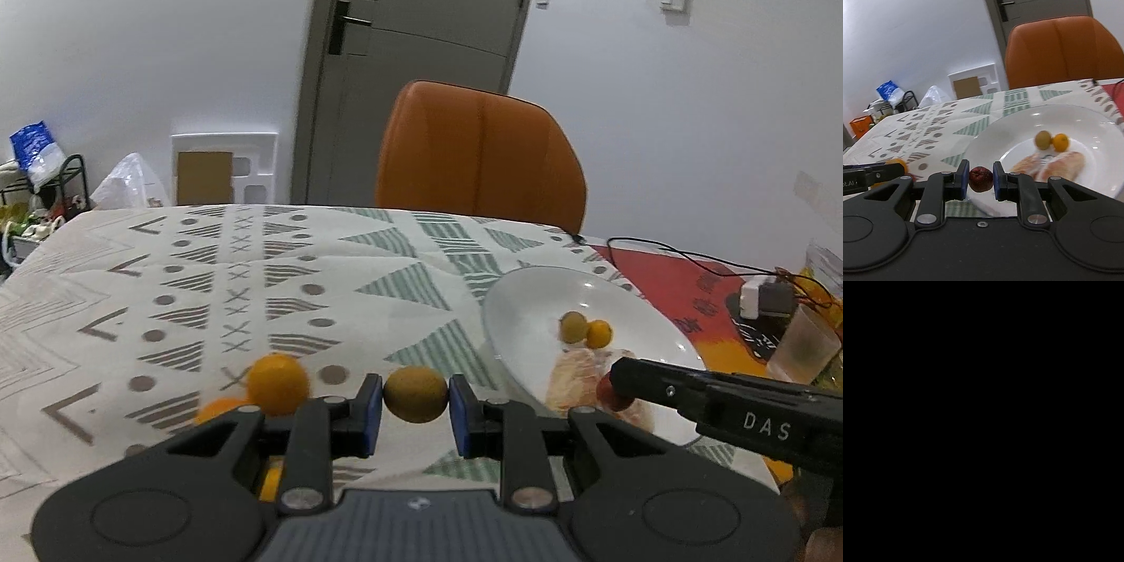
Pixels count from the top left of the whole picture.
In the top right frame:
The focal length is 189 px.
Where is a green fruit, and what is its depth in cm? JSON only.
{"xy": [1043, 139], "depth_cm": 24.4}
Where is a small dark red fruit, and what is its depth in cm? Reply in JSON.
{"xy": [980, 179], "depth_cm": 12.1}
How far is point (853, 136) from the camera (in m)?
2.403
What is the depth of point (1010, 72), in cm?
62.2
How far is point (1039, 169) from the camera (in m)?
0.206
